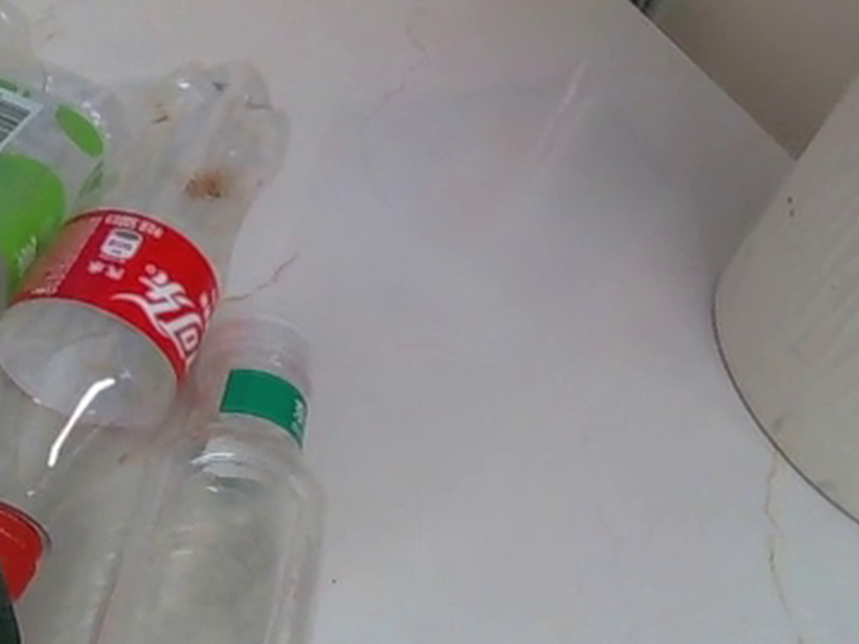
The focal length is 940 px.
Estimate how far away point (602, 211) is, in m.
0.540
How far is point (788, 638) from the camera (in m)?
0.379
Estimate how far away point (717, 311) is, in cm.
50.7
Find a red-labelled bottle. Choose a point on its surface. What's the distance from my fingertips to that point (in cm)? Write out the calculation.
Where the fingertips would meet: pixel (477, 602), depth ≈ 9.4 cm
Red-labelled bottle: pixel (118, 311), depth ≈ 29.3 cm
Ahead = object depth - fingertip depth = 29.3 - 9.4 = 19.9 cm
Right of the fingertips ≈ -10.9 cm
Down from the fingertips ≈ -1.7 cm
Distance = √(ahead² + right² + down²) = √(19.9² + (-10.9)² + (-1.7)²) = 22.8 cm
